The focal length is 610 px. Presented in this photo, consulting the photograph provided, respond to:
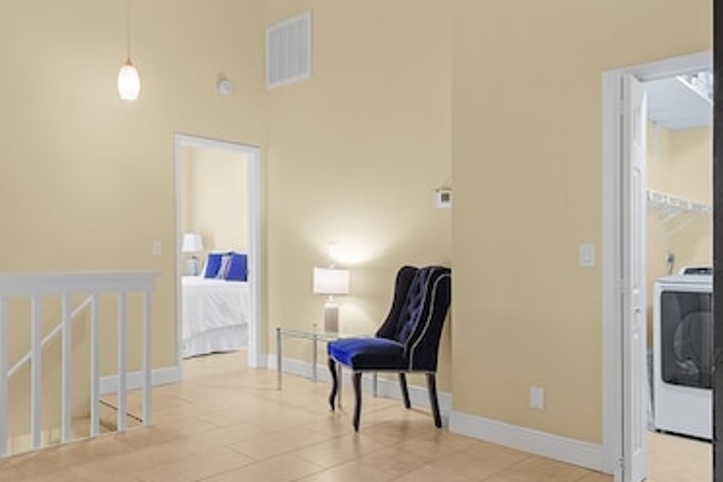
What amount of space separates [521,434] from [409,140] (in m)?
2.28

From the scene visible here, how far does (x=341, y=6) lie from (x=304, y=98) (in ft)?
2.72

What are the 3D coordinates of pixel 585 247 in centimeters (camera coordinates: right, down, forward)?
(114, 4, 332)

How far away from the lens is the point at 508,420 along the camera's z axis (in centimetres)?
360

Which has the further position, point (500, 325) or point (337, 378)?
point (337, 378)

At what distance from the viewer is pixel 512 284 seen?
11.8 ft

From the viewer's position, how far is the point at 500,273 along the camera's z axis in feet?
12.0

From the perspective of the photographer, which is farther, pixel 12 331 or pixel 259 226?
pixel 259 226

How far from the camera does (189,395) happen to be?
4669 mm

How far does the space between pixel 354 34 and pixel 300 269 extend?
2083mm

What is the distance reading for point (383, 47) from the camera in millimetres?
4912

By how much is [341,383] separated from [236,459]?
66.8 inches

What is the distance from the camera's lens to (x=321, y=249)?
5400 millimetres

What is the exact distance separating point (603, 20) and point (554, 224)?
1.04 metres

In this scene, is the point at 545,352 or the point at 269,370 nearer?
the point at 545,352

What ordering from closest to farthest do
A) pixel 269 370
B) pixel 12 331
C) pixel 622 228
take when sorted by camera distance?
pixel 622 228
pixel 12 331
pixel 269 370

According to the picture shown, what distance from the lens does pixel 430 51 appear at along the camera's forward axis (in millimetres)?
4602

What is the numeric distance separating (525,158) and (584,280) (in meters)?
0.75

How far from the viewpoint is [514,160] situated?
11.8 feet

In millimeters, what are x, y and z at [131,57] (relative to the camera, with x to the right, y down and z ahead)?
(-1940, -1538, 4955)

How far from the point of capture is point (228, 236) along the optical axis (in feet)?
28.8

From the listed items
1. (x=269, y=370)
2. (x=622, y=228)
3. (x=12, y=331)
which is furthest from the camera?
(x=269, y=370)

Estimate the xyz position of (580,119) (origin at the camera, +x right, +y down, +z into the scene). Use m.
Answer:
(1.11, -0.62, 3.35)
